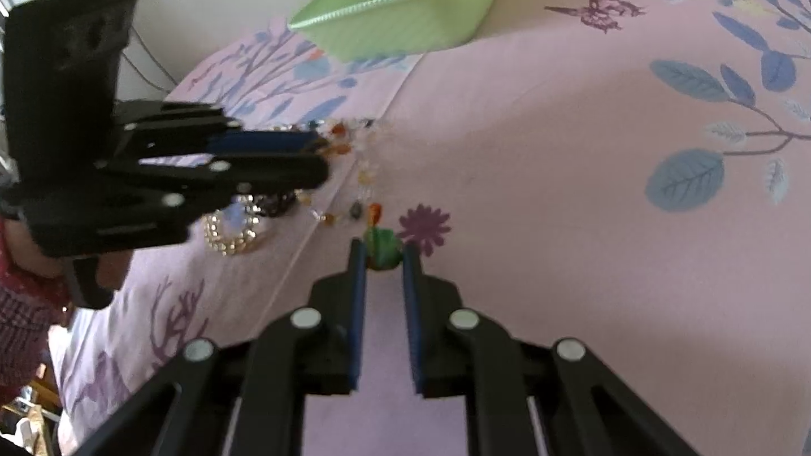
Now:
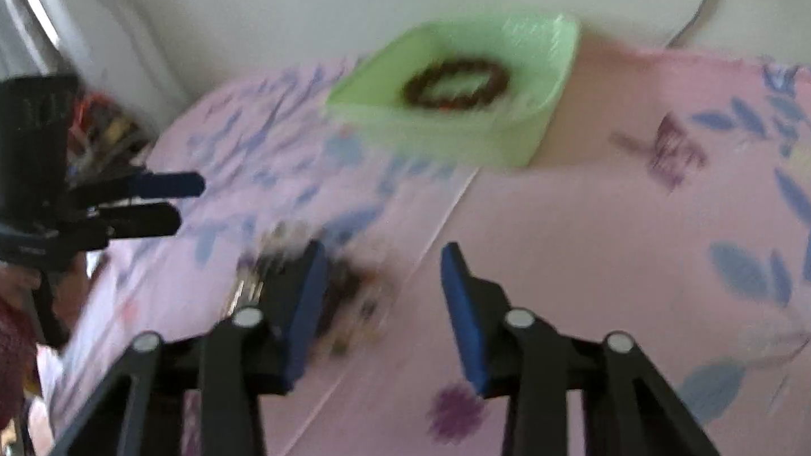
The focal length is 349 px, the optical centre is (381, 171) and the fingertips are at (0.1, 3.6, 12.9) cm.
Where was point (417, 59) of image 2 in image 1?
out of view
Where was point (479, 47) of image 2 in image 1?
out of view
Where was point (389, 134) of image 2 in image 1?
[346, 43]
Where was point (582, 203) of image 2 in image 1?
[521, 51]
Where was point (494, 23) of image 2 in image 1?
out of view
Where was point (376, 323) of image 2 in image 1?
[344, 179]
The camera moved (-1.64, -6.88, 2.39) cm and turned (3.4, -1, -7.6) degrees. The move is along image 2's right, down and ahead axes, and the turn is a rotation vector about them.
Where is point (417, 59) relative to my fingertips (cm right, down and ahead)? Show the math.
In image 1: out of view, so can't triangulate
Estimated depth: about 33.8 cm
Right of the camera: about 3.7 cm
Down from the camera: about -11.3 cm
From the fingertips = (right, down, depth) - fingertips = (3.7, -11.3, 33.8) - (0.1, 3.6, 12.9) = (3.6, -14.9, 20.9) cm
Would closing now pinch that exact spot? no
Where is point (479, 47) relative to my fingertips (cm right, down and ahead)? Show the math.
In image 1: out of view, so can't triangulate
Estimated depth: about 32.0 cm
Right of the camera: about 9.7 cm
Down from the camera: about -12.2 cm
From the fingertips = (right, down, depth) - fingertips = (9.7, -12.2, 32.0) - (0.1, 3.6, 12.9) = (9.6, -15.8, 19.1) cm
Would closing now pinch that exact spot? no
